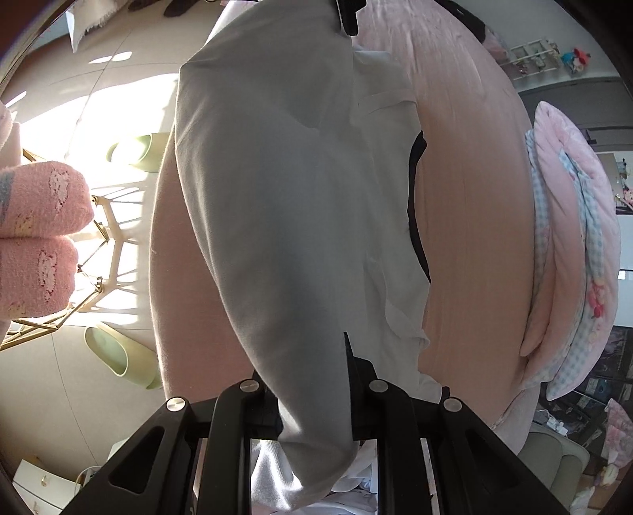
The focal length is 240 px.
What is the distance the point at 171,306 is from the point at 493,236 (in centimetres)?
47.7

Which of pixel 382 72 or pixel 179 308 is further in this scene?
pixel 382 72

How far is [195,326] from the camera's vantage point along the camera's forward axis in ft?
0.483

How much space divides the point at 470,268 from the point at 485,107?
1.498ft

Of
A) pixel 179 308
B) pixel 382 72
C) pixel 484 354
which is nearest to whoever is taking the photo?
pixel 179 308

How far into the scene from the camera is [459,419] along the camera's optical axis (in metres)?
0.055

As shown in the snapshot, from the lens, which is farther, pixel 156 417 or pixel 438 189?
pixel 438 189

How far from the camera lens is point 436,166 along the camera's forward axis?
0.862 feet

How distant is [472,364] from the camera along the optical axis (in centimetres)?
33.7

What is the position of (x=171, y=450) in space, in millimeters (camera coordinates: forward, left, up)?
(44, 40, -48)

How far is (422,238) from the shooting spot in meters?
0.248

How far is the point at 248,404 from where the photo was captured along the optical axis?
0.069m

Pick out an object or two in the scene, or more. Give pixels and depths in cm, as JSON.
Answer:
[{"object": "bed sheet", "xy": [475, 198], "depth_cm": 31.6}]

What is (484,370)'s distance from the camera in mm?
369

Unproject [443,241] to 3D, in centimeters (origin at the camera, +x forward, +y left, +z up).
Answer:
(26.9, -15.7, 4.2)

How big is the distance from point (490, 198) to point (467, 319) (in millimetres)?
232

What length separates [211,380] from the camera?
0.150 metres

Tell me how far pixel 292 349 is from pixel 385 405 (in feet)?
0.114
